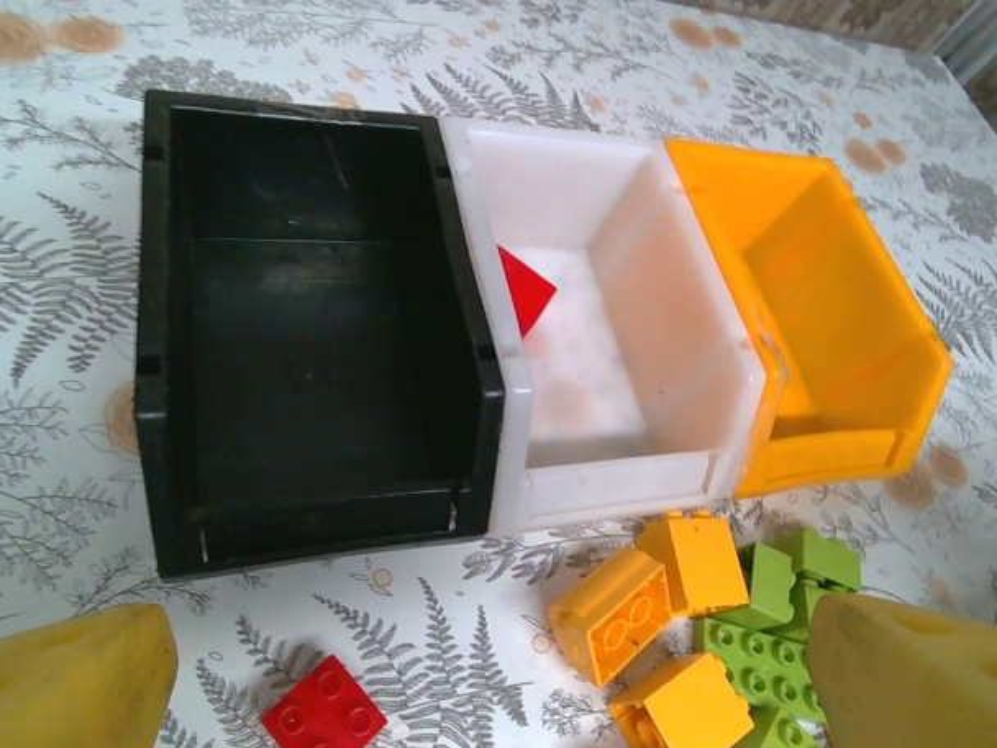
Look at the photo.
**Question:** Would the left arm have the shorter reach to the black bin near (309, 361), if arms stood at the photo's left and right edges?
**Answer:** yes

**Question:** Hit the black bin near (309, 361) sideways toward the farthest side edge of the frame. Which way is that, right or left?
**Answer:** right

